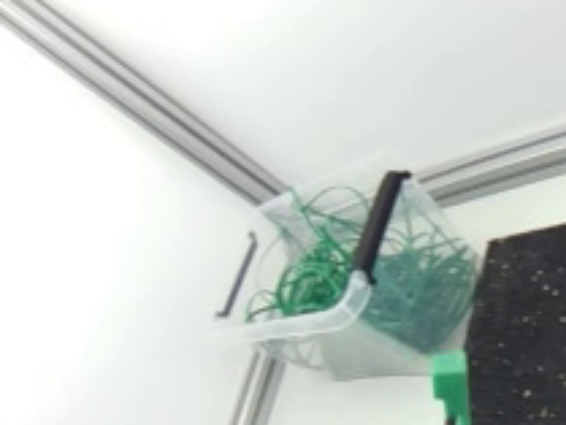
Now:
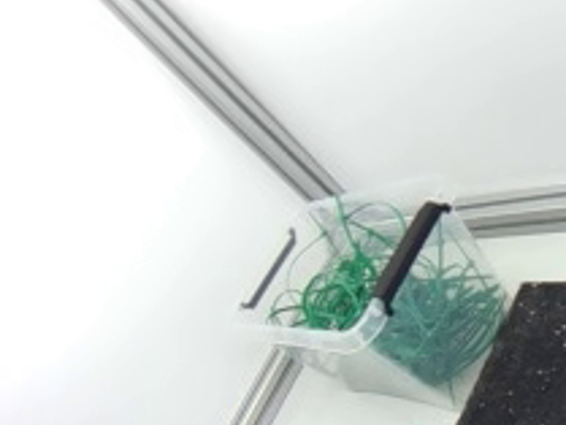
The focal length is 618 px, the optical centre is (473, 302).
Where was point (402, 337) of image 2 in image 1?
[383, 312]
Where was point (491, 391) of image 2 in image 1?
[481, 347]
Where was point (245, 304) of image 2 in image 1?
[219, 313]
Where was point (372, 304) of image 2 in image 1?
[353, 278]
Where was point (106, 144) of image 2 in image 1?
[53, 182]
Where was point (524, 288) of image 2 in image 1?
[491, 245]
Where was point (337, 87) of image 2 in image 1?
[273, 86]
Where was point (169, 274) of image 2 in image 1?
[135, 301]
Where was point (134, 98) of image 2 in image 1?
[72, 132]
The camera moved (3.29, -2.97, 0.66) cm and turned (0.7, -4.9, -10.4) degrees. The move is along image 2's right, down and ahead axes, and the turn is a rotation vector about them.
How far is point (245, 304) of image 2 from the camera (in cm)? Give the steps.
Same point in image 1: (219, 313)
Lens distortion: too large to triangulate
Estimated depth ≈ 70.0 cm
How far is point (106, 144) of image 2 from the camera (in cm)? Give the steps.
Same point in image 1: (53, 182)
Lens distortion: too large to triangulate
Estimated depth ≈ 68.5 cm
